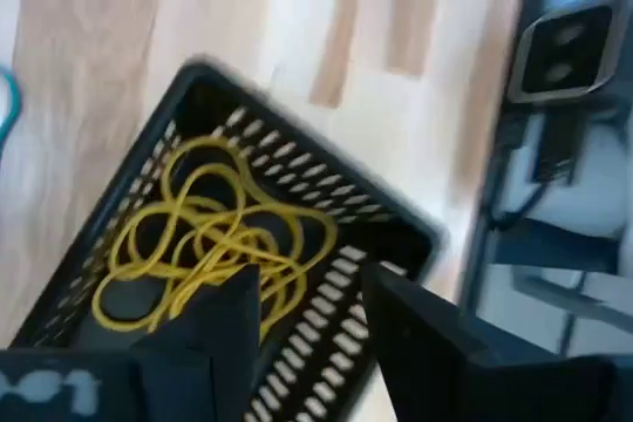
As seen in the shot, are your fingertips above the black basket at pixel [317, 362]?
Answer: Yes.
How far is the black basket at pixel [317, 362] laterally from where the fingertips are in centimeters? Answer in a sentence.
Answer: I need to move sideways to line up with the black basket, and the move is 0.5 centimeters to the right.
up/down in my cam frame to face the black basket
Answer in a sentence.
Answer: To point right at the black basket, the image-frame shift for the gripper is down.
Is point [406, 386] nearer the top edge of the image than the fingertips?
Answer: No.
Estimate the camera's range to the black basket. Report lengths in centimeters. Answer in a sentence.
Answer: Relative to the camera, the black basket sits at a depth of 15.9 centimeters.
